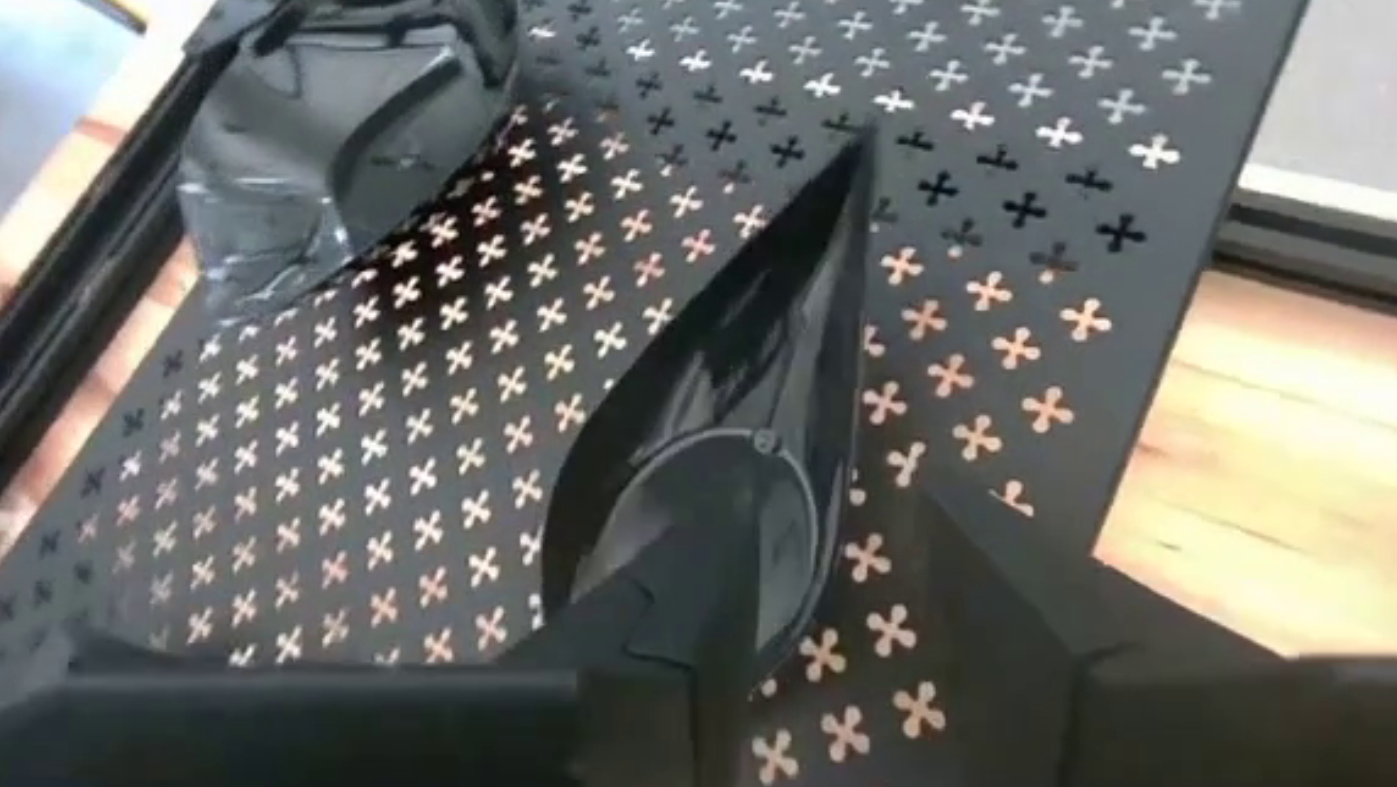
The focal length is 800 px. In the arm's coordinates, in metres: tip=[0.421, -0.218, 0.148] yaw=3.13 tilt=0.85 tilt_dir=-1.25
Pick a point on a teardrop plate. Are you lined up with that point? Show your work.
Teardrop plate: pixel (726, 443)
Spot straight below the gripper: (872, 526)
Error right in the image ≈ -0.022 m
Error up in the image ≈ 0.014 m
Image right, in the arm's axes = (cos(yaw), sin(yaw)) = (cos(3.13), sin(3.13)) = (-1.000, 0.012)
Image up, in the arm's axes = (-sin(yaw), cos(yaw)) = (-0.012, -1.000)
Move = error right × image right + error up × image up = -0.022 × (-1.000, 0.012) + 0.014 × (-0.012, -1.000) = (0.022, -0.014) m
Goal = tip + move = (0.421, -0.218) + (0.022, -0.014) = (0.443, -0.232) m
Length of the move = √(0.022² + (-0.014)²) = 0.026 m
Lined up (within 0.02 m)? 0.026 ≥ 0.02, so no
